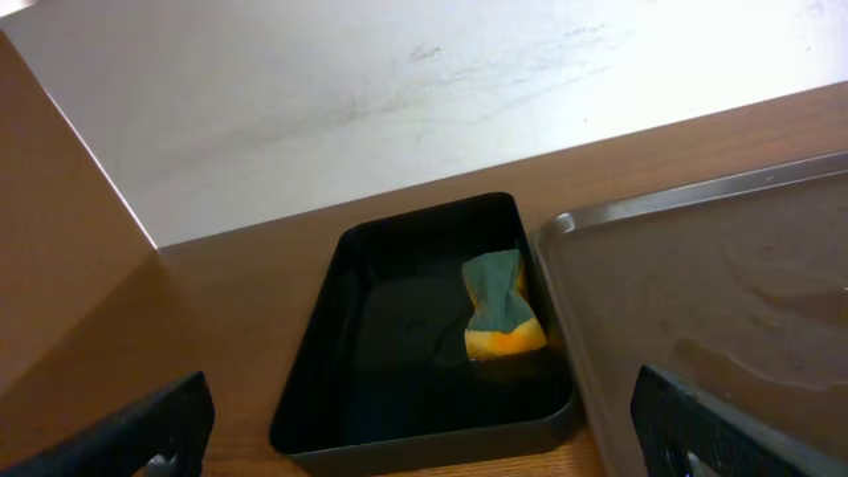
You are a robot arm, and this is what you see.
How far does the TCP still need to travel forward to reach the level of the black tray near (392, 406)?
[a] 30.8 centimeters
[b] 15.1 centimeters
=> [b] 15.1 centimeters
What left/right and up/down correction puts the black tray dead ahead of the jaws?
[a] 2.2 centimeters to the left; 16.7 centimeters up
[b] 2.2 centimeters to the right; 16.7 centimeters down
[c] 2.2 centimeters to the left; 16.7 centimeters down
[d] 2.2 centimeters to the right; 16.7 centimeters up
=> [c] 2.2 centimeters to the left; 16.7 centimeters down
